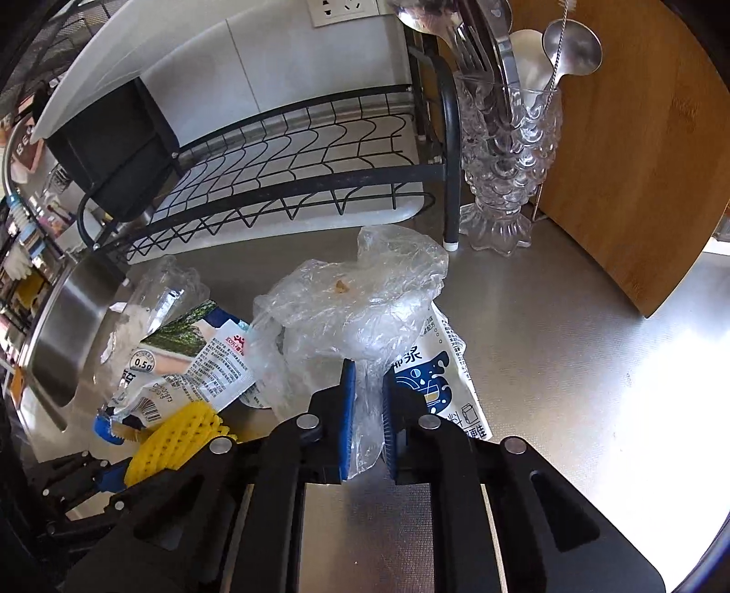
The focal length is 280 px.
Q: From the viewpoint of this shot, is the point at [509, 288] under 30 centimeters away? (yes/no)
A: yes
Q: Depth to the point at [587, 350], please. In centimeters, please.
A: Roughly 13.7 centimeters.
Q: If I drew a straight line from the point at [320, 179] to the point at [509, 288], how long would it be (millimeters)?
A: About 142 millimeters.
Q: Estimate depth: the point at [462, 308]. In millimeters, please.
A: The point at [462, 308] sits about 173 millimeters away.
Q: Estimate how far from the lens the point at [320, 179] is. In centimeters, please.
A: Looks like 15.3 centimeters.
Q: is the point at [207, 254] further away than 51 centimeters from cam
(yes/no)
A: no
